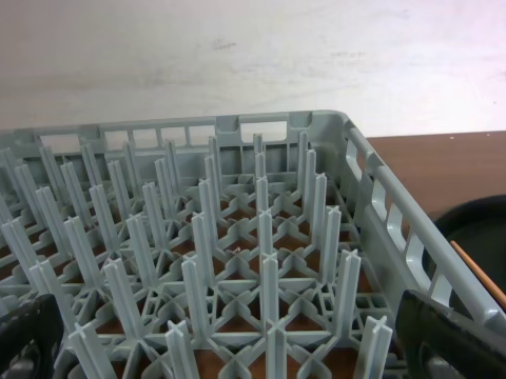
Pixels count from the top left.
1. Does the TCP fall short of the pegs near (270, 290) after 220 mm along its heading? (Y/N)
N
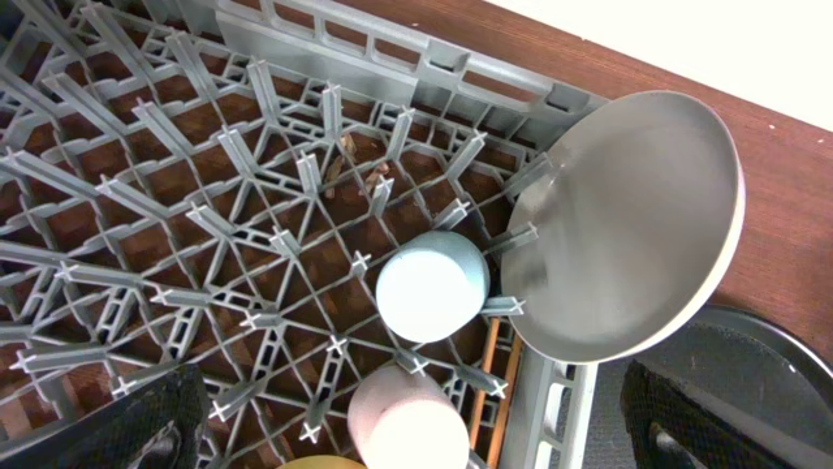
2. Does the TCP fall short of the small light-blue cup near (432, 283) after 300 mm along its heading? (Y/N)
N
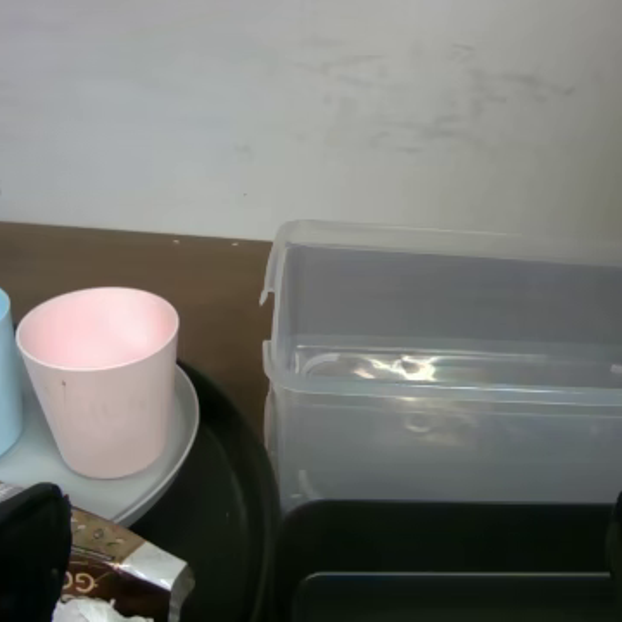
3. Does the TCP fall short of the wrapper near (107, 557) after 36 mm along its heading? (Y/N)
Y
